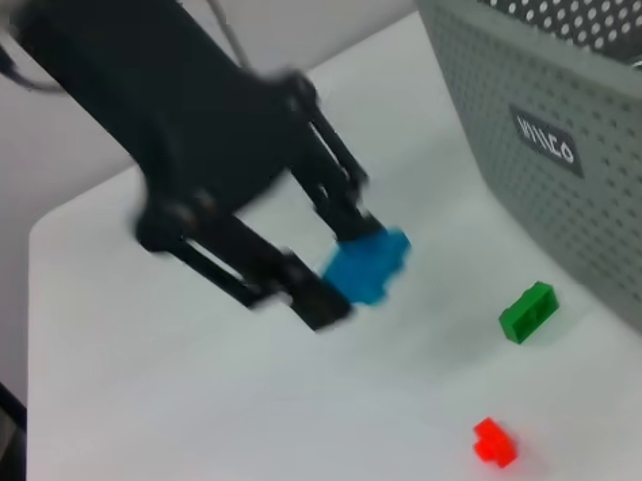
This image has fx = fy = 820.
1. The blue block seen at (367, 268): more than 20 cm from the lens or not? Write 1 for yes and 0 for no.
1
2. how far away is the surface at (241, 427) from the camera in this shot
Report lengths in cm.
45.3 cm
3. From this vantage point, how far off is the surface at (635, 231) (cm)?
31.9 cm
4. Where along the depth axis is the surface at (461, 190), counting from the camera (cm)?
53.9 cm
